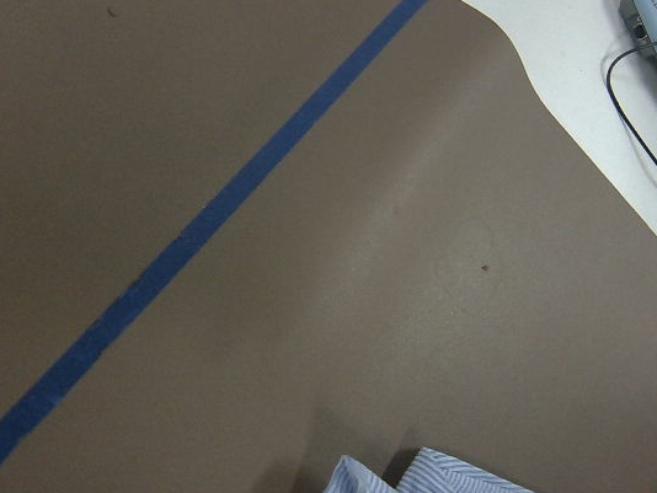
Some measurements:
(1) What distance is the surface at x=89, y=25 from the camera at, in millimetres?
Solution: 230mm
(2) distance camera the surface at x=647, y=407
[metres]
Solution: 0.333m
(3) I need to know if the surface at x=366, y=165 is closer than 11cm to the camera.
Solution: no
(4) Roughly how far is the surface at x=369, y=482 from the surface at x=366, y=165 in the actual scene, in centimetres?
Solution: 14.1cm
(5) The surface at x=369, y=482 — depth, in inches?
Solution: 8.6in
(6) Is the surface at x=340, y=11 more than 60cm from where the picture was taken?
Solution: no
